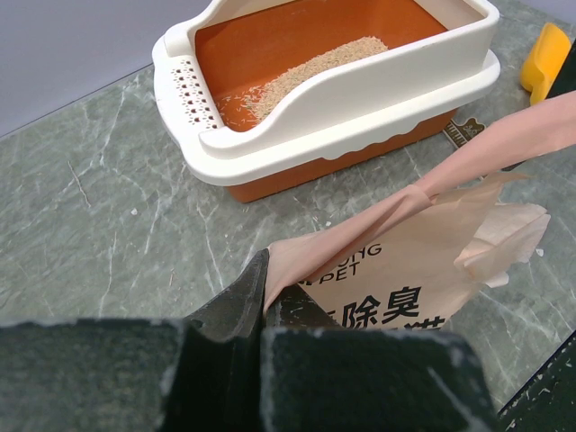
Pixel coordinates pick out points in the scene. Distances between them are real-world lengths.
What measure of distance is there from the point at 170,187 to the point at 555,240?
48.6 cm

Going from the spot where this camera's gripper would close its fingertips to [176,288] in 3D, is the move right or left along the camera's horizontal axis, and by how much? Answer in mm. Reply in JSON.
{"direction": "left", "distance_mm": 122}

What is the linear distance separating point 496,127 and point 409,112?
282 millimetres

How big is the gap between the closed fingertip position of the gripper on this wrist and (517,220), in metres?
0.175

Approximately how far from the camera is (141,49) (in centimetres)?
62.8

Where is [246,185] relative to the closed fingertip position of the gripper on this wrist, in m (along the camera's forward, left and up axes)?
(0.257, 0.041, 0.055)

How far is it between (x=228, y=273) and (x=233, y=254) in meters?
0.025

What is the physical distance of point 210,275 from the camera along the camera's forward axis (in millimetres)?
415

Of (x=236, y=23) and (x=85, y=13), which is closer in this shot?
(x=236, y=23)

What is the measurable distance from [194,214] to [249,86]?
0.241 metres

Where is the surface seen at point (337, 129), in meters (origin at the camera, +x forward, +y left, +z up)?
(0.370, -0.053, 0.094)

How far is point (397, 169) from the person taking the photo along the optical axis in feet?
1.556

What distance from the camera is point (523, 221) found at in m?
0.228

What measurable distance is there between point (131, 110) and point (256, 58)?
222 millimetres

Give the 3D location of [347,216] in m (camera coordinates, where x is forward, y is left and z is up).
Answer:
(0.443, -0.076, 0.002)

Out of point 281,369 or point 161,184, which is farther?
point 161,184

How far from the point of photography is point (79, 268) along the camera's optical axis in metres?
0.433

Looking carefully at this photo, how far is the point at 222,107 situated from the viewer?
1.809 ft

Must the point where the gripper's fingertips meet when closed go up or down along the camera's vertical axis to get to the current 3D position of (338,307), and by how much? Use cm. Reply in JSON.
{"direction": "down", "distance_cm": 2.5}

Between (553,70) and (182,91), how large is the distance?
490 mm

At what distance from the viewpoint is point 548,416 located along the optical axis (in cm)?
31.9

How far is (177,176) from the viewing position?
496 millimetres

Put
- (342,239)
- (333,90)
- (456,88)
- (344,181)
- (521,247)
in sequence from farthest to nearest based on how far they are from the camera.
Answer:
(344,181), (456,88), (333,90), (521,247), (342,239)

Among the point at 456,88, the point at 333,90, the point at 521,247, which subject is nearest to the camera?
the point at 521,247

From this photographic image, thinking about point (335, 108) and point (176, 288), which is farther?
point (176, 288)

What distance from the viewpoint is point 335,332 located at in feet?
0.110

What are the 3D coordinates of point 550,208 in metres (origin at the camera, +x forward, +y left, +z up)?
(0.427, -0.323, 0.012)
